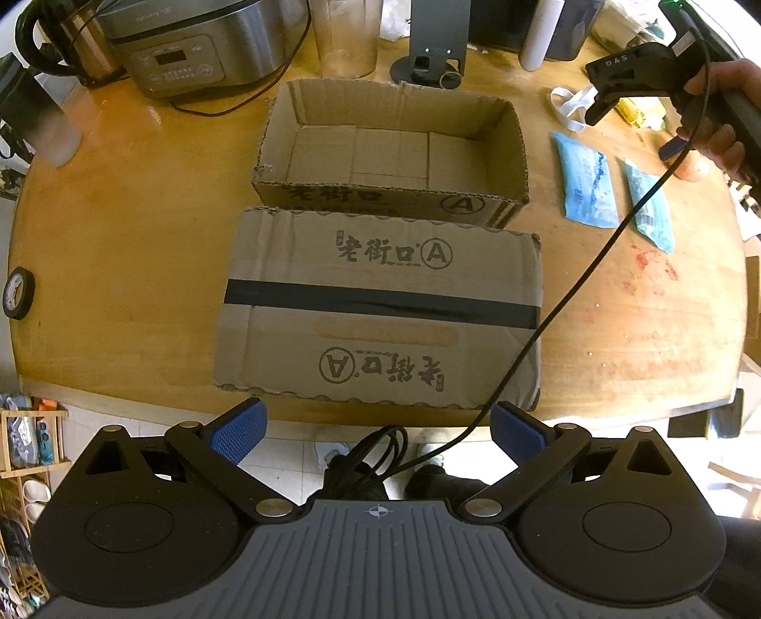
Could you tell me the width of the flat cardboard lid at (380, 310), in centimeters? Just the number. 13
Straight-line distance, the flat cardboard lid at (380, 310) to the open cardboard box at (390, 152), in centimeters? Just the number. 21
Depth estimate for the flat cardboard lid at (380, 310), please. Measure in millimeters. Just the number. 229
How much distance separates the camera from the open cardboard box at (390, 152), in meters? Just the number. 0.34
